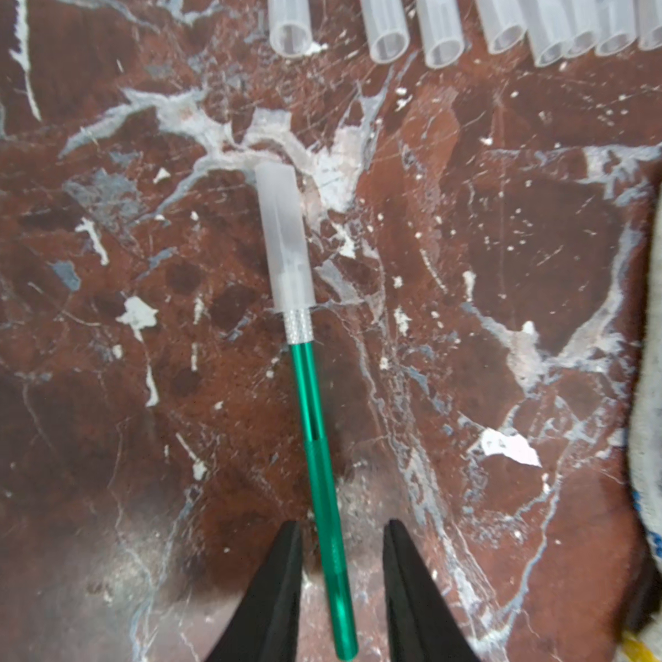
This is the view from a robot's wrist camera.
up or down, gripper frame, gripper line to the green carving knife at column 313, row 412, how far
0.6 inches up in the tool frame.
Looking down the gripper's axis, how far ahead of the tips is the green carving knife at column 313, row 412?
1.1 inches in the pointing direction.
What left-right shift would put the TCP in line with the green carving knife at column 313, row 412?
Best guess: 0.3 inches to the left.
